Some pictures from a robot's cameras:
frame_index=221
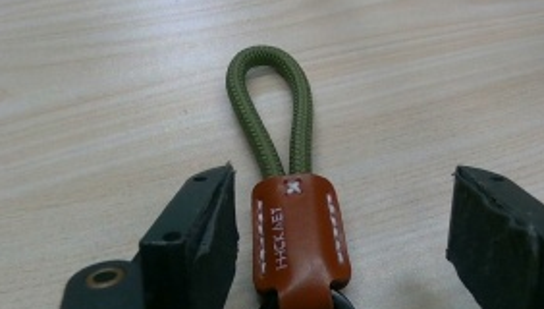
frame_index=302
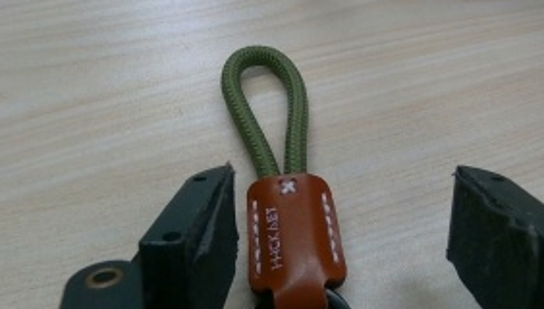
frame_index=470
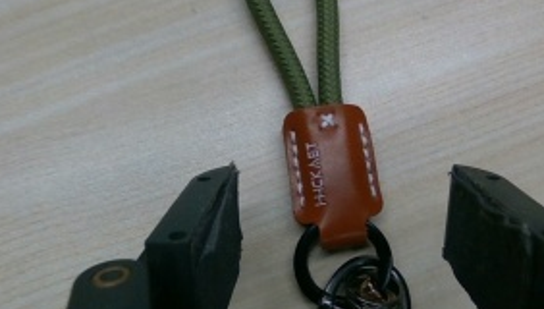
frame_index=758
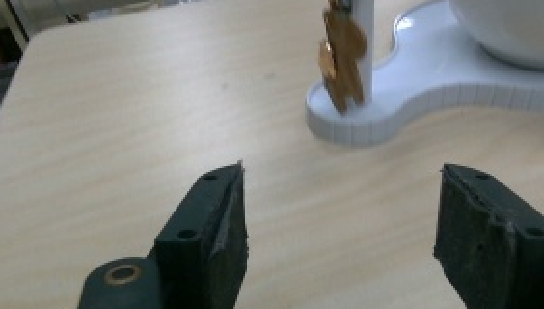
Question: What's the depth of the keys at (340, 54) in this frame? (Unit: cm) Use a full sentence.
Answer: The photo places the keys at (340, 54) at a depth of 22.0 cm.

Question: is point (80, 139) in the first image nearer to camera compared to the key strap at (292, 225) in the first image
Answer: No.

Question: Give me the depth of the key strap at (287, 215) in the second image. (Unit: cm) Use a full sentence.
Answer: Relative to the camera, the key strap at (287, 215) in the second image sits at a depth of 11.4 cm.

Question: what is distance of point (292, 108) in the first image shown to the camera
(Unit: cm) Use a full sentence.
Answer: From the lens, point (292, 108) in the first image shown is about 15.5 cm away.

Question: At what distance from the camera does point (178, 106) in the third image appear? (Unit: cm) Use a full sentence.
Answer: The camera sees point (178, 106) in the third image at a depth of 13.2 cm.

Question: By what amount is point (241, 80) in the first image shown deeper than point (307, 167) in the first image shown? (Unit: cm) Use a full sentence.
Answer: The front-to-back separation from point (307, 167) in the first image shown back to point (241, 80) in the first image shown is 2.4 cm.

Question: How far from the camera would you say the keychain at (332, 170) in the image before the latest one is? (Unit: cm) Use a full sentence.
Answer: The z-distance from the camera to the keychain at (332, 170) in the image before the latest one is 11.7 cm.

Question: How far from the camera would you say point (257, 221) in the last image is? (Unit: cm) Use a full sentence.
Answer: Measured from the camera, point (257, 221) in the last image is 19.6 cm away.

